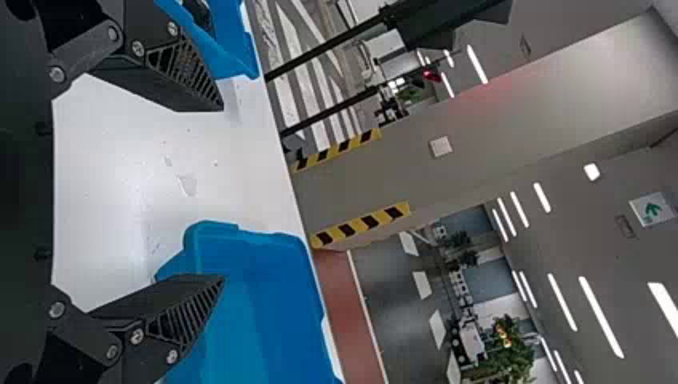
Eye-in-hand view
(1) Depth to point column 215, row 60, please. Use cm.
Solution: 54 centimetres
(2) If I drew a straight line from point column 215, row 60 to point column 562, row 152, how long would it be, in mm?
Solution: 2320 millimetres
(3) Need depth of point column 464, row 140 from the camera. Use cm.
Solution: 243 centimetres
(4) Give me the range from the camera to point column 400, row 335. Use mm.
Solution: 4248 millimetres
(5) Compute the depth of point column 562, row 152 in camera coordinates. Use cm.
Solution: 222 centimetres
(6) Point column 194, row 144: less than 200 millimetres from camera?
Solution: no
